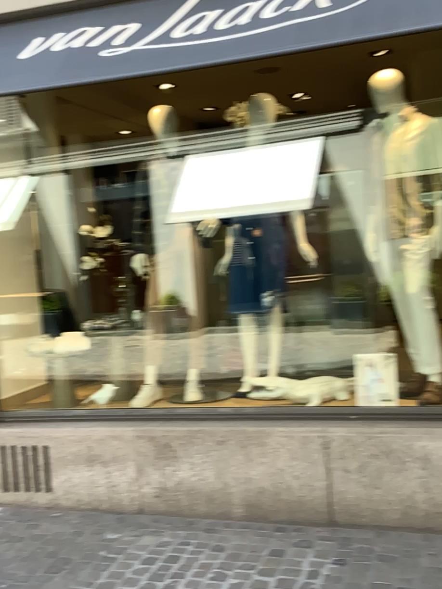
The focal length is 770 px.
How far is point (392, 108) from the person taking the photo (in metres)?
4.48

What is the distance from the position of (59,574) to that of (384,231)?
253cm

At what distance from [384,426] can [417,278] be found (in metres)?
0.90

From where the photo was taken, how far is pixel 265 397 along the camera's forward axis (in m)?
4.52

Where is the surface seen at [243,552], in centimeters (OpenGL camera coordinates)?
(11, -127, -380)

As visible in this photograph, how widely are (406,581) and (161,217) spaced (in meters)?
2.63

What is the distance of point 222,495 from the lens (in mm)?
4274

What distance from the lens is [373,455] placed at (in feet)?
13.3

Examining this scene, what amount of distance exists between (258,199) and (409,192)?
903 millimetres

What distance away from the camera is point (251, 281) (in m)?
4.67

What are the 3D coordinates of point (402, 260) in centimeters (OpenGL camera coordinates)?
(102, 19, -438)

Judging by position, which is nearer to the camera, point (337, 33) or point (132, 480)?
point (337, 33)

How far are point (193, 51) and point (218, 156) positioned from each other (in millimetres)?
1327

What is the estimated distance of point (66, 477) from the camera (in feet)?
14.9

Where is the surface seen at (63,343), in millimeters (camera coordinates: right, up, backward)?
(-1003, -312, -4890)

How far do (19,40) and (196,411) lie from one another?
227cm

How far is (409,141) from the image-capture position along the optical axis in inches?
178

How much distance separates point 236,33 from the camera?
3604 millimetres

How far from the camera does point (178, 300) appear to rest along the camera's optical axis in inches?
194
